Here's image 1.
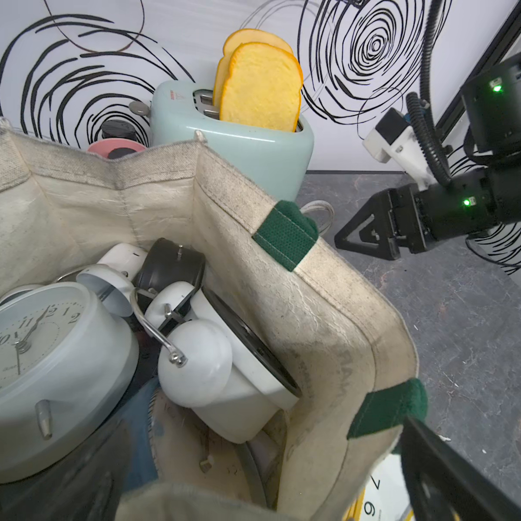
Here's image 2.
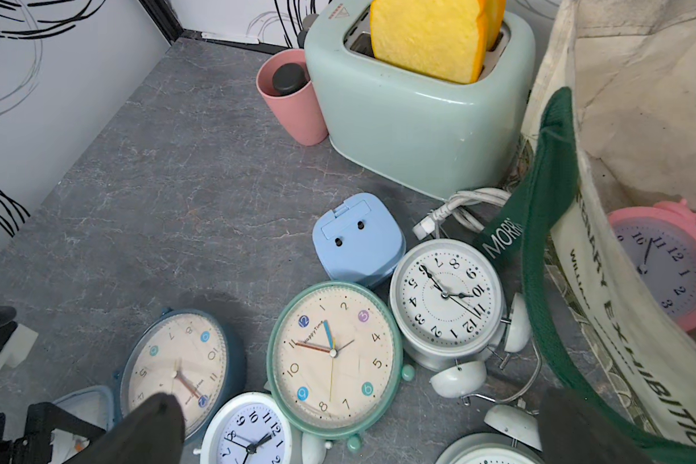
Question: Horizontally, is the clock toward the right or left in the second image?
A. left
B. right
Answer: B

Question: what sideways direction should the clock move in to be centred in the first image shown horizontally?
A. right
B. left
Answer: A

